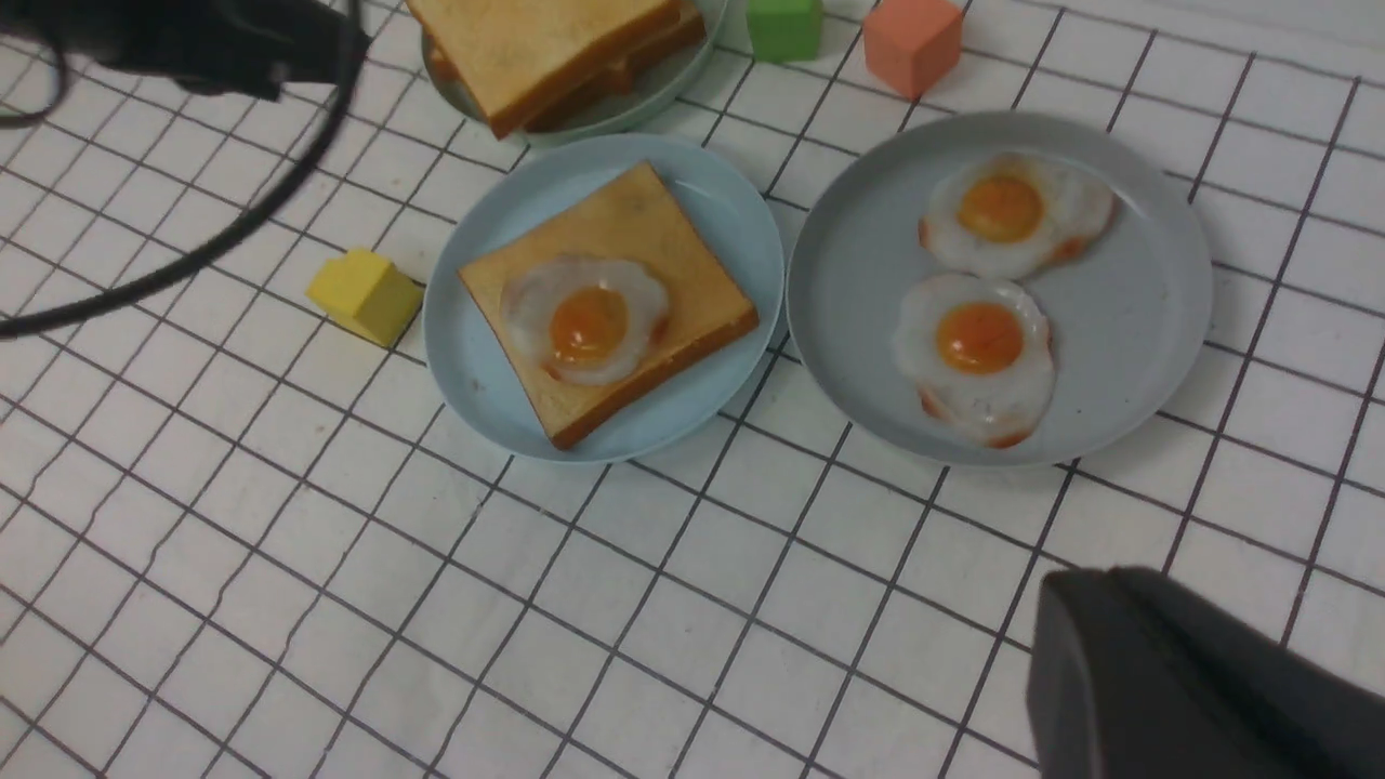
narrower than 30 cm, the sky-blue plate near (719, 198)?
Yes.
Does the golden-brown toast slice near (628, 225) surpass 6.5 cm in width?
Yes.
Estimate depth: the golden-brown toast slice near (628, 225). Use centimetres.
Its depth is about 49.8 cm.
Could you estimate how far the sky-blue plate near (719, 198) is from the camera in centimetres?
Around 51.1 cm.
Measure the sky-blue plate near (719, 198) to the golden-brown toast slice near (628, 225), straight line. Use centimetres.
Somewhere around 5.1 cm.
